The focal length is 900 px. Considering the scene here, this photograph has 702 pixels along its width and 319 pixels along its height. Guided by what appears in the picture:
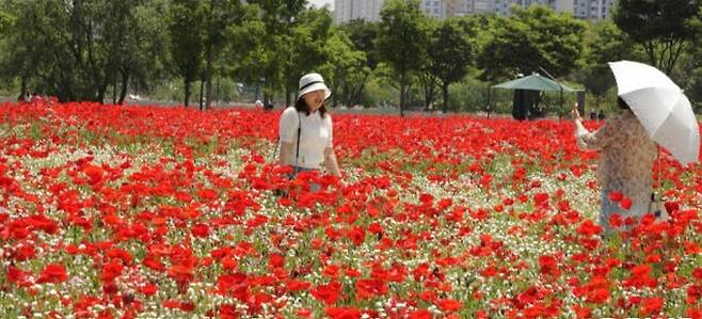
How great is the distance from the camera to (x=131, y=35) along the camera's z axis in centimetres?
4941

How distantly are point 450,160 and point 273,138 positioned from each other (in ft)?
14.6

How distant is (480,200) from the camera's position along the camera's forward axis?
1085cm

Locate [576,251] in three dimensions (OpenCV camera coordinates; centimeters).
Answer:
(176, 72, 702)

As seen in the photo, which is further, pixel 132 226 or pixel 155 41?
pixel 155 41

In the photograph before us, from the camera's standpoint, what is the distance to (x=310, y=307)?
17.1ft

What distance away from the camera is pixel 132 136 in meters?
16.2

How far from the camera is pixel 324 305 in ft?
17.1

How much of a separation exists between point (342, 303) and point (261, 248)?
4.40ft

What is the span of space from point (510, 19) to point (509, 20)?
388mm

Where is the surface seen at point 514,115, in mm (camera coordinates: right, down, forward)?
(7036, -1879, 38656)

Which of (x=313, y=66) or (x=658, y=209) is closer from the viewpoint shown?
(x=658, y=209)

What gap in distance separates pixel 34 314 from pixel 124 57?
1839 inches

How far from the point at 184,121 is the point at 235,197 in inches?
502

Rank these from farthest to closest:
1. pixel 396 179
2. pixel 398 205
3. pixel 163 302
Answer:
pixel 396 179
pixel 398 205
pixel 163 302

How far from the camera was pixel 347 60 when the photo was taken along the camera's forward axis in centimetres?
6419

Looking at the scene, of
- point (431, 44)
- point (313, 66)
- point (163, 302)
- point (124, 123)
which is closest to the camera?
point (163, 302)

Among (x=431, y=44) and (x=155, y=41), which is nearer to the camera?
(x=155, y=41)

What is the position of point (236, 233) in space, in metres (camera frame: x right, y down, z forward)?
(-0.87, 0.56, 6.82)

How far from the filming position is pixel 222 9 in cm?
4597

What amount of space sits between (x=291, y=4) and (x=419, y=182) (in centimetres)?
3292

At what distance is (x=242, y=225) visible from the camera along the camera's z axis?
273 inches

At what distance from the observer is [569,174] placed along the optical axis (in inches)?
561
